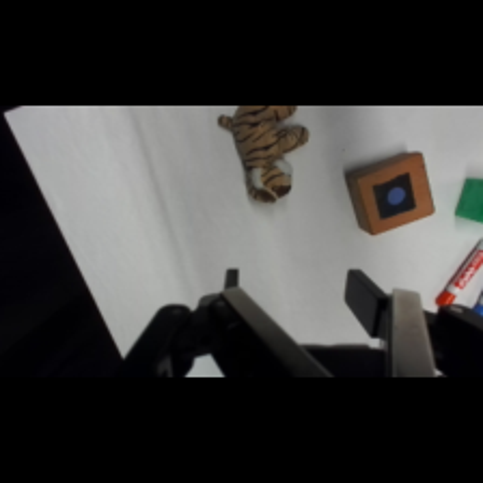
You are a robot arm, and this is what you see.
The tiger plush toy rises 57 mm from the work surface.
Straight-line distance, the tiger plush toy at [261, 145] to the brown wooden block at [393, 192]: 187 mm.
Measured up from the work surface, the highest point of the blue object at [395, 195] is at 36 mm.
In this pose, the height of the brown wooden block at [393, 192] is 37 mm.
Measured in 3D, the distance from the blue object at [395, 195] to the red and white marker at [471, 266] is 183 mm.
